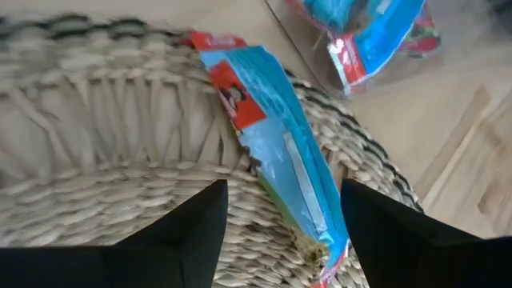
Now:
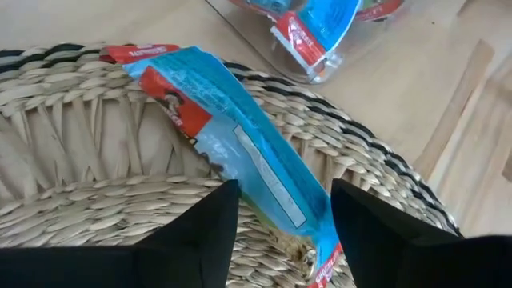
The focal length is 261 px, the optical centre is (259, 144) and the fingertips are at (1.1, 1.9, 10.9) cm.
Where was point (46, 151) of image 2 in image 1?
[104, 123]
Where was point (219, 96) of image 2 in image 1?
[280, 102]
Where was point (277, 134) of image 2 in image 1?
[316, 144]
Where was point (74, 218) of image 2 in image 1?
[127, 192]
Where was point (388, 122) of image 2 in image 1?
[400, 145]
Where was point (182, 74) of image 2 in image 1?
[251, 74]
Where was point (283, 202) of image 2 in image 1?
[312, 208]
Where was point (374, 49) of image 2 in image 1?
[403, 79]
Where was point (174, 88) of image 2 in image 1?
[241, 85]
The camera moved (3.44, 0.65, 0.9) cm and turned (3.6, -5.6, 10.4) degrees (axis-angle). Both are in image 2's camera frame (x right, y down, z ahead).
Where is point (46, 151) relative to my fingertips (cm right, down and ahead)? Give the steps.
Same point in image 1: (104, 123)
Lens distortion: small
Corrected for the turn = (104, 123) rotated by (-3.6, 5.6, -10.4) degrees = (137, 165)
Shift in x = 137 − 46 = 91 px
Pixels from centre = 137 − 259 = -122 px
Depth = (focal length × move right − pixels from centre × move ahead) ÷ shift = (261 × 3.44 − (-122) × 0.9) ÷ 91 = (897.84 − (-109.8)) ÷ 91 = 1007.64 ÷ 91 = 11.1 cm
Right of the camera = (x − centre x) × depth ÷ focal length = (46 − 259) × 11.1 ÷ 261 = -9.1 cm
Down from the camera = (y − centre y) × depth ÷ focal length = (151 − 144) × 11.1 ÷ 261 = 0.3 cm
From the fingertips = (right, down, depth) − fingertips = (-9.1, 0.3, 11.1) − (1.1, 1.9, 10.9) = (-10.2, -1.6, 0.2) cm
Between the fingers? no
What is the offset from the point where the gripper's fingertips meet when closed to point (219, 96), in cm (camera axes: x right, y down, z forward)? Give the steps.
Same point in image 1: (280, 102)
Lens distortion: small
Corrected for the turn = (280, 102) rotated by (-3.6, 5.6, -10.4) degrees = (299, 113)
Shift in x = 299 − 219 = 80 px
Pixels from centre = 299 − 259 = 40 px
Depth = (focal length × move right − pixels from centre × move ahead) ÷ shift = (261 × 3.44 − 40 × 0.9) ÷ 80 = (897.84 − 36) ÷ 80 = 861.84 ÷ 80 = 10.8 cm
Right of the camera = (x − centre x) × depth ÷ focal length = (219 − 259) × 10.8 ÷ 261 = -1.7 cm
Down from the camera = (y − centre y) × depth ÷ focal length = (96 − 144) × 10.8 ÷ 261 = -2.0 cm
From the fingertips = (right, down, depth) − fingertips = (-1.7, -2.0, 10.8) − (1.1, 1.9, 10.9) = (-2.8, -3.9, -0.1) cm
Between the fingers? no
